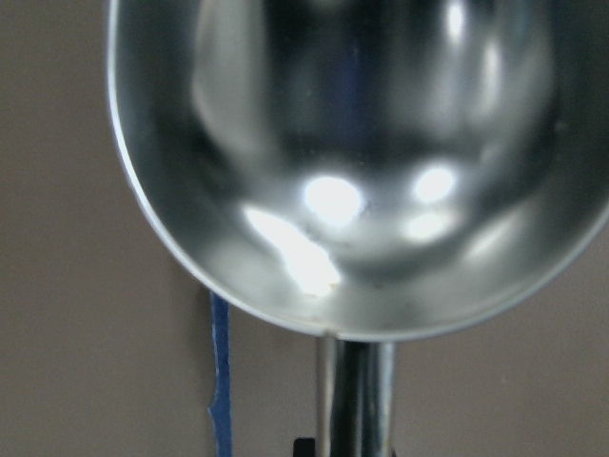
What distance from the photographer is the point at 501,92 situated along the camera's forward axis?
4.63 inches

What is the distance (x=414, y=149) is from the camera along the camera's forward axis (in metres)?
0.122

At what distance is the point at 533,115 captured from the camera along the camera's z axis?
0.115 m

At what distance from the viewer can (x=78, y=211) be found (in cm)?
17.1

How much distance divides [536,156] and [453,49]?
0.036 metres

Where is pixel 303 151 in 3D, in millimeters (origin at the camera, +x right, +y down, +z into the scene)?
(-1, -21, 122)

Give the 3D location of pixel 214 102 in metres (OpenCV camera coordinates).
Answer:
(-0.023, -0.032, 0.113)

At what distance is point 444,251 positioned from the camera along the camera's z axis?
11.6 centimetres

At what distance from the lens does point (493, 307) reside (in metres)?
0.098

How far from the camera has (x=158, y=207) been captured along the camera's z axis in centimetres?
10.1

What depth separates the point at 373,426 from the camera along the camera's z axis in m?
0.096

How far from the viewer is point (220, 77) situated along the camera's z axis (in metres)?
0.112

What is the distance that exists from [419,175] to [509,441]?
0.146 m

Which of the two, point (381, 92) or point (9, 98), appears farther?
point (9, 98)

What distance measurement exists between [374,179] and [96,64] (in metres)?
0.113

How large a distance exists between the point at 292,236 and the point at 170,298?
3.34 inches

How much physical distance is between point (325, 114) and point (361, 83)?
13 millimetres

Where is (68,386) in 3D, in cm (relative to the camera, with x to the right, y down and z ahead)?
(-10.0, 6.7, 18.6)

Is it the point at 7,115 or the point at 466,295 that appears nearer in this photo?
the point at 466,295

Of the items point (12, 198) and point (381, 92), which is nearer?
point (381, 92)

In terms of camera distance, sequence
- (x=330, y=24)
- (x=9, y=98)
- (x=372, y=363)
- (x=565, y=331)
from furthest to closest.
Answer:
(x=565, y=331)
(x=9, y=98)
(x=330, y=24)
(x=372, y=363)

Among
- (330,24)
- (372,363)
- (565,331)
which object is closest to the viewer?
(372,363)
